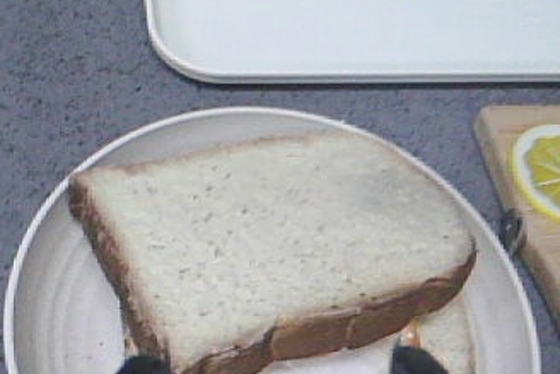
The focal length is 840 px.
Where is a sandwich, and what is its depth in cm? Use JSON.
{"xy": [270, 263], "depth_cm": 29.8}
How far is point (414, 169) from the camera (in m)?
0.36
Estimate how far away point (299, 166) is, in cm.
34.5
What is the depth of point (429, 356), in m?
0.12
